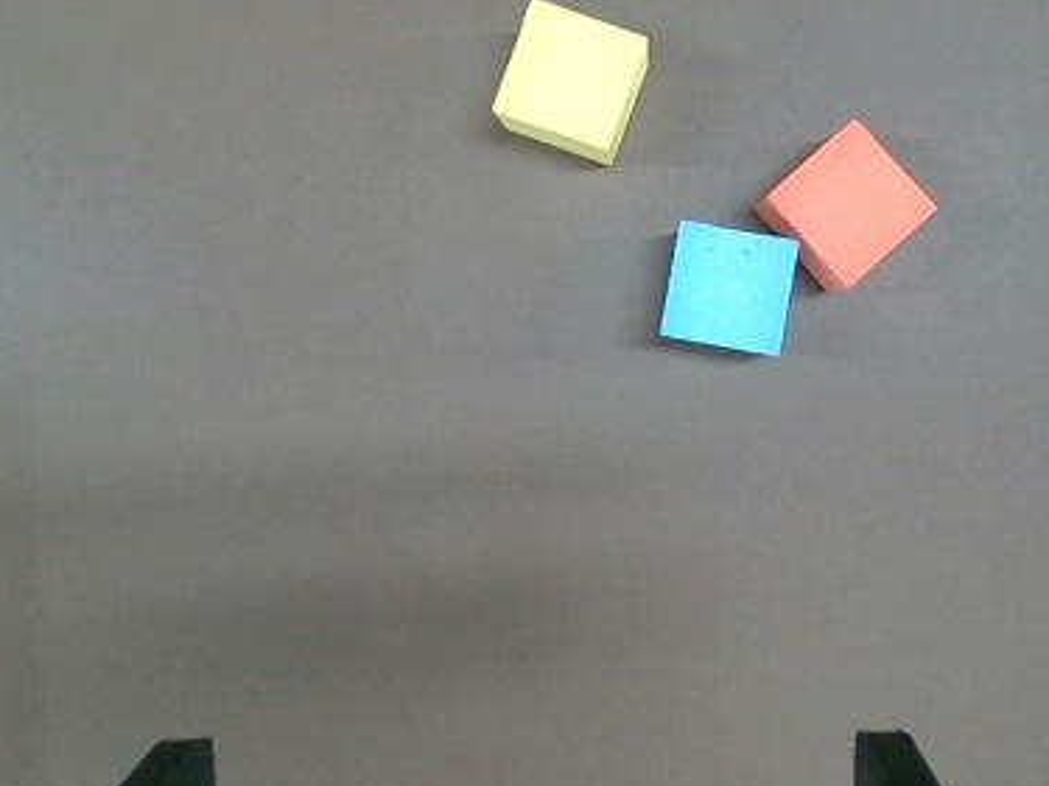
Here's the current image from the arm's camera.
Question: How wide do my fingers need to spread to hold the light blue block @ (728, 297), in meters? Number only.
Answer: 0.061

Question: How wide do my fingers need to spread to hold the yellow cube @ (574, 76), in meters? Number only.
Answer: 0.066

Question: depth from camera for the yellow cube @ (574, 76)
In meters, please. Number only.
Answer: 0.541

